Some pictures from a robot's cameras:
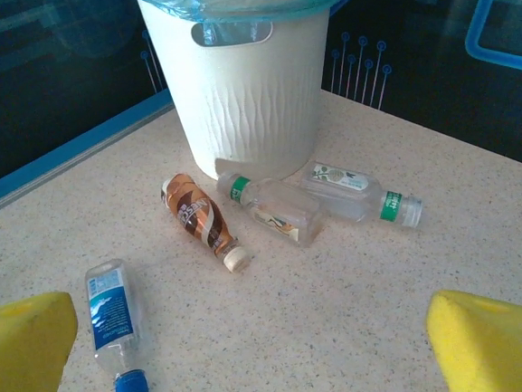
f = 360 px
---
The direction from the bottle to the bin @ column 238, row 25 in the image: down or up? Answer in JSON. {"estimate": "up"}
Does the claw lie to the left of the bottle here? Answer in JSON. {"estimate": false}
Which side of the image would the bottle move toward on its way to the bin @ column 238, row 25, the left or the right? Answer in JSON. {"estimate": "right"}
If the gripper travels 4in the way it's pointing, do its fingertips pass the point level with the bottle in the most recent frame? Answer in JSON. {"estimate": false}
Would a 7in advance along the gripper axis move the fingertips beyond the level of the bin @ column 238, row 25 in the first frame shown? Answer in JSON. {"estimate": false}
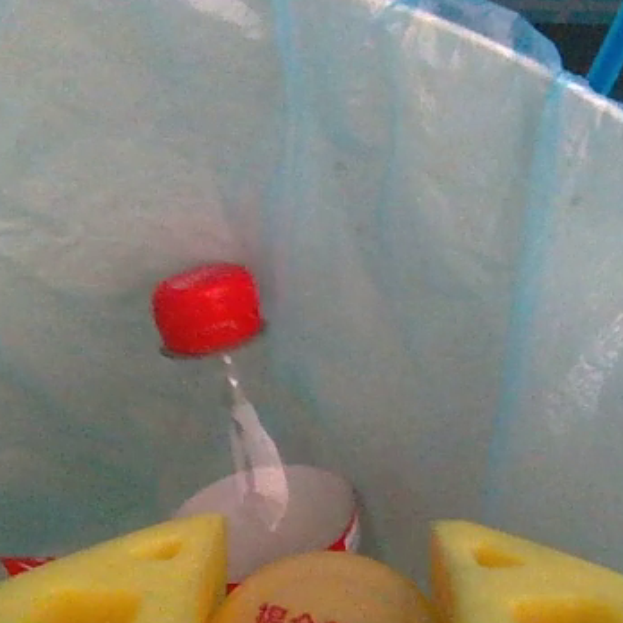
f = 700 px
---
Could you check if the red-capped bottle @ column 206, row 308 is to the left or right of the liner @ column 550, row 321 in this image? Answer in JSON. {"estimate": "left"}
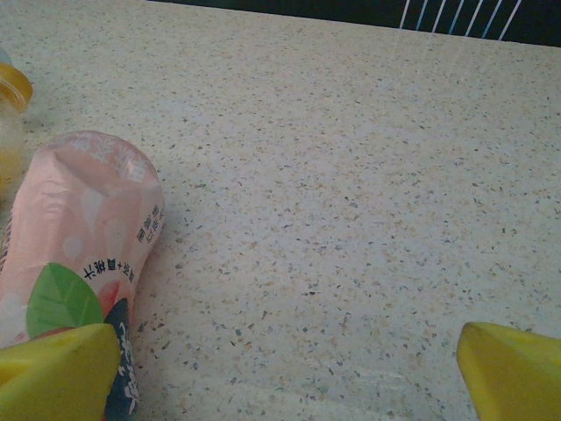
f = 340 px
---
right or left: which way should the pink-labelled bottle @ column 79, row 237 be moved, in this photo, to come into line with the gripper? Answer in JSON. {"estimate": "right"}
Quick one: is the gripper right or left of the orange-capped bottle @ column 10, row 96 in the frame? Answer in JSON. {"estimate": "right"}
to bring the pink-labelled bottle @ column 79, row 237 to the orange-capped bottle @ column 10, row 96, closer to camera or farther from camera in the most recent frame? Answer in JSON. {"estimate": "farther"}
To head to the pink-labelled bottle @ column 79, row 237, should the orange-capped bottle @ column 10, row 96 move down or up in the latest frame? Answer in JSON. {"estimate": "down"}
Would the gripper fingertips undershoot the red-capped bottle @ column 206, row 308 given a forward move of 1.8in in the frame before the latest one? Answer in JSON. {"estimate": true}
